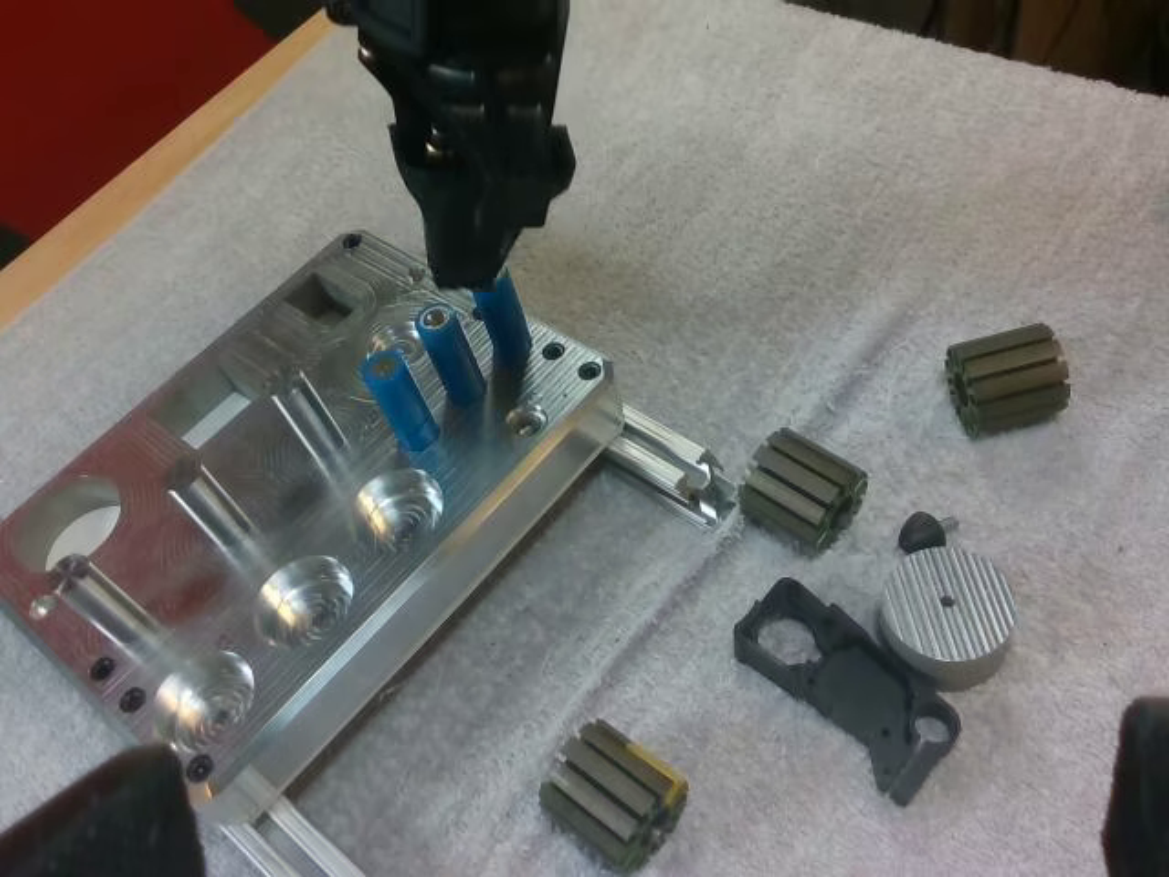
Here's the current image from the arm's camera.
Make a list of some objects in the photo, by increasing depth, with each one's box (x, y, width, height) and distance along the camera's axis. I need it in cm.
dark grooved cylinder: [539, 720, 150, 152], 38.7 cm
silver ridged metal disc: [880, 548, 137, 143], 41.1 cm
black plastic bracket: [734, 579, 227, 227], 42.0 cm
blue metal cylinder: [362, 351, 76, 100], 43.2 cm
blue metal cylinder: [416, 303, 70, 104], 44.0 cm
silver metal plate: [0, 234, 623, 588], 44.7 cm
black thumb screw: [899, 512, 58, 42], 44.8 cm
dark grooved cylinder: [740, 429, 128, 121], 44.8 cm
blue metal cylinder: [473, 269, 59, 102], 45.6 cm
dark grooved cylinder: [946, 323, 124, 114], 46.2 cm

